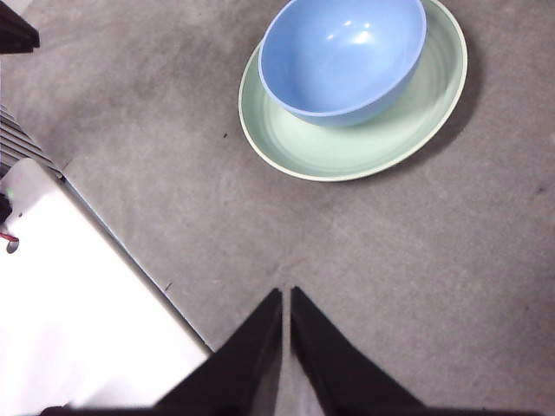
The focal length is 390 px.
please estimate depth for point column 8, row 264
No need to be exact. Roughly 17 in from the viewpoint.
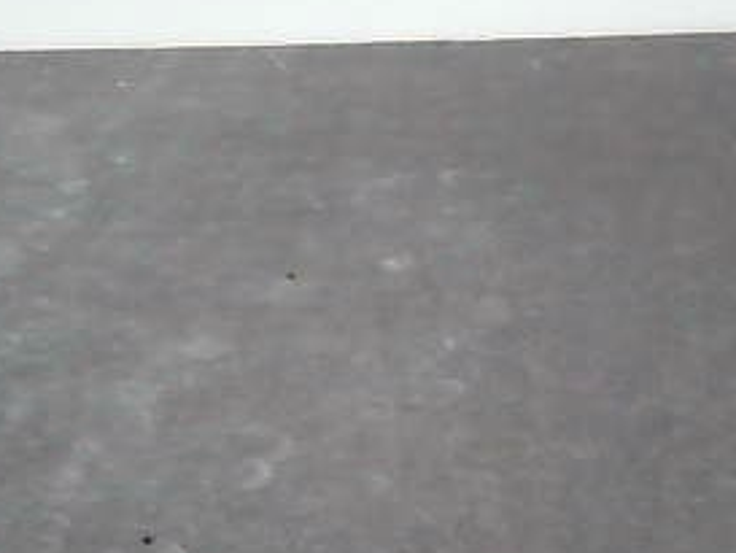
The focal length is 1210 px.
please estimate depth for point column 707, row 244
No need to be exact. Roughly 18 in from the viewpoint.
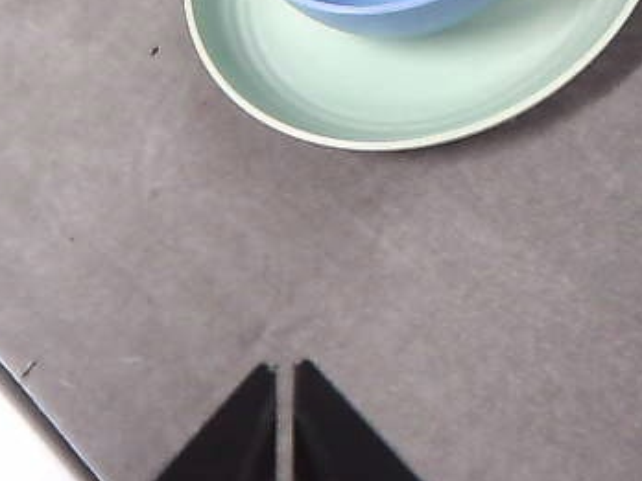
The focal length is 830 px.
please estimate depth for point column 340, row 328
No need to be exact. Roughly 13 in from the viewpoint.
